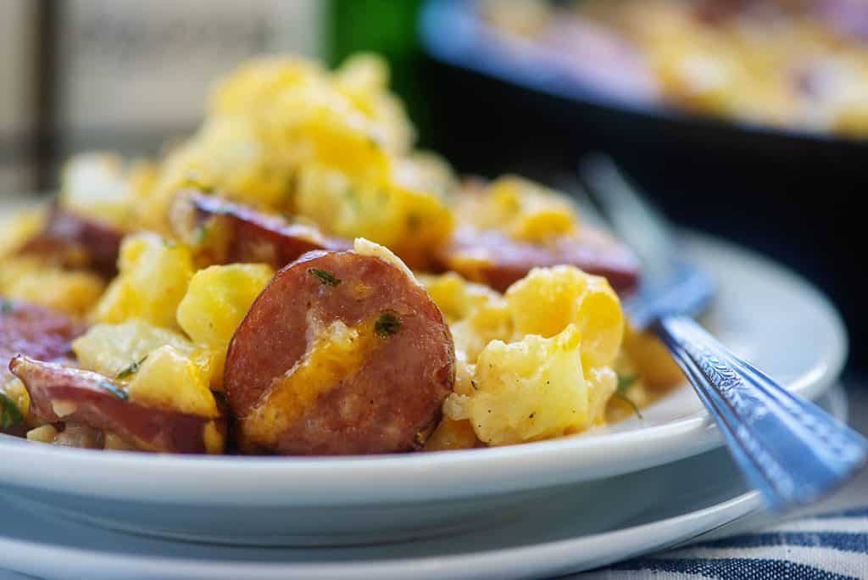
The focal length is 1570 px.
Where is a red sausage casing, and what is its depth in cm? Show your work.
Position in the image: (339, 359)
Edge pixels: (228, 394), (447, 326)
Span in the image = √((447 − 228)² + (394 − 326)²) = 229 px
True span ≈ 3.3 cm
Distance from the camera = focal length × true span / span in the image = 1570 × 3.3 / 229 = 22.6 cm
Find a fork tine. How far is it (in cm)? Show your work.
Position in the image: (629, 213)
Edge pixels: (587, 157), (670, 265)
Span in the image = √((670 − 587)² + (265 − 157)²) = 136 px
True span ≈ 3.3 cm
Distance from the camera = focal length × true span / span in the image = 1570 × 3.3 / 136 = 38.1 cm
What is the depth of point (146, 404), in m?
0.224
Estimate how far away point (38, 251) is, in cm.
29.5
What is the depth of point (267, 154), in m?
0.292
